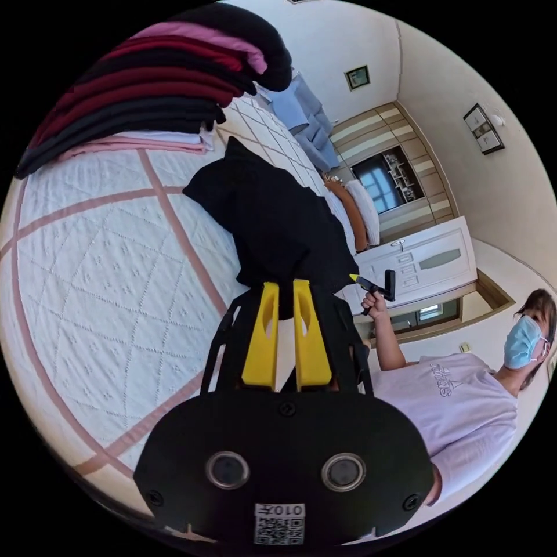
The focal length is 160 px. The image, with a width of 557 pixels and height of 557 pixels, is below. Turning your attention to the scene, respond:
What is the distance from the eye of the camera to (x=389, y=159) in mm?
2577

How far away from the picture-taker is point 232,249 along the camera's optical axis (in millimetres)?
206

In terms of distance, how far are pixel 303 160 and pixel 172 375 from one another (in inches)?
38.48

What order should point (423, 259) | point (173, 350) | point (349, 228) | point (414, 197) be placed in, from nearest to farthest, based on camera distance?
point (173, 350) < point (349, 228) < point (423, 259) < point (414, 197)

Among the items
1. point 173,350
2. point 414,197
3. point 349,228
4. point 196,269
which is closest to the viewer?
point 173,350

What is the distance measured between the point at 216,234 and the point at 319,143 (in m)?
3.549

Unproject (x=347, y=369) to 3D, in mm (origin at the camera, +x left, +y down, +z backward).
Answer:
(-29, 38, -63)

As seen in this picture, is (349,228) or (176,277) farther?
(349,228)

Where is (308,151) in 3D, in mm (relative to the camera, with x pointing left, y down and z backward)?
(-402, -1980, -1948)

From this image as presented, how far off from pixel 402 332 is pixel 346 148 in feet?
14.256

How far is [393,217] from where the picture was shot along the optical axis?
2.976 m

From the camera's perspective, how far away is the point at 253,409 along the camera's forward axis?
46 millimetres

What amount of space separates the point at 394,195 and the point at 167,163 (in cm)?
429.2

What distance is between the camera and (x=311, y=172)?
0.751 m

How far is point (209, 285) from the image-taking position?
16.7cm

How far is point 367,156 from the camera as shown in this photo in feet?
8.726

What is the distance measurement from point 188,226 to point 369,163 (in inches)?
170.64

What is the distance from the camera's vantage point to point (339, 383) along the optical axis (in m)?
0.058

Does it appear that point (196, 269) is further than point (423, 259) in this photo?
No

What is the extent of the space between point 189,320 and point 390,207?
4.243 metres

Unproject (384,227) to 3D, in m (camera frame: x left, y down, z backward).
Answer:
(-2.349, -1.286, -3.146)

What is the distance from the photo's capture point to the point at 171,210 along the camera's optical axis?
0.489 feet

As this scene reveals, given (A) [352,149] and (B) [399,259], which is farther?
(A) [352,149]
